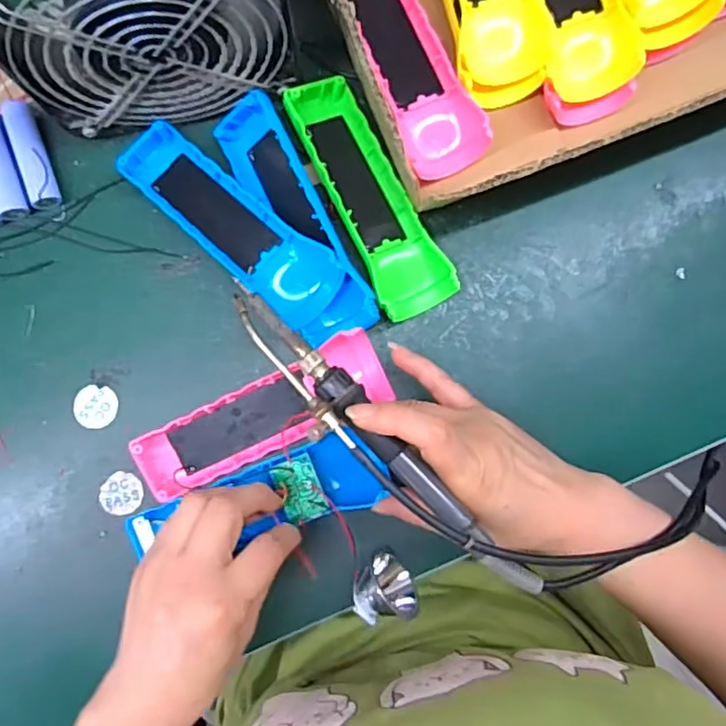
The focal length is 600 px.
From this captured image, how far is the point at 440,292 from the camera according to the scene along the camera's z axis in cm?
36.8

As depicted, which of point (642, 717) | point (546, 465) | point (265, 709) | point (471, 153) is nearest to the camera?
point (642, 717)

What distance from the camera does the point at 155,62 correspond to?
0.314 metres

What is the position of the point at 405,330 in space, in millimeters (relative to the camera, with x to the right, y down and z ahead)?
(27, -21, 381)

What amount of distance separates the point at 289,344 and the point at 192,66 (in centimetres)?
16.4

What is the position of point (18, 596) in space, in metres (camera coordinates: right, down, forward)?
(-0.216, 0.146, 0.373)

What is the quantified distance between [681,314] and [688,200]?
7.3 centimetres

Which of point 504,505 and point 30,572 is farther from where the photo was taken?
point 30,572

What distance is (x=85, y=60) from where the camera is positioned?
0.980 ft

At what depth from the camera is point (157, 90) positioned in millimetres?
339

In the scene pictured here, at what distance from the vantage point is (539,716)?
0.761 ft

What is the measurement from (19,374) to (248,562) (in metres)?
0.206

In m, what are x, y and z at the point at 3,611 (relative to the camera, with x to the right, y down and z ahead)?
(-0.225, 0.155, 0.373)

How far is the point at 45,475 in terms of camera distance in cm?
37.5

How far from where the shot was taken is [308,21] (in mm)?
385

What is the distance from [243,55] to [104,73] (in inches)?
2.88

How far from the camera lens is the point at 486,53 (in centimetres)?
34.0

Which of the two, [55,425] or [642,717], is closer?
[642,717]

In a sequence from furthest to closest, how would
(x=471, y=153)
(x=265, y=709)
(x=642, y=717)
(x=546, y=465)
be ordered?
1. (x=471, y=153)
2. (x=546, y=465)
3. (x=265, y=709)
4. (x=642, y=717)

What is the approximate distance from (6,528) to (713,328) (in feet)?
1.525

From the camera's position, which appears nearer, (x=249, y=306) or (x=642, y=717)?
(x=642, y=717)

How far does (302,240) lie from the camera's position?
0.355 meters

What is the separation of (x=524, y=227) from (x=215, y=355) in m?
0.214
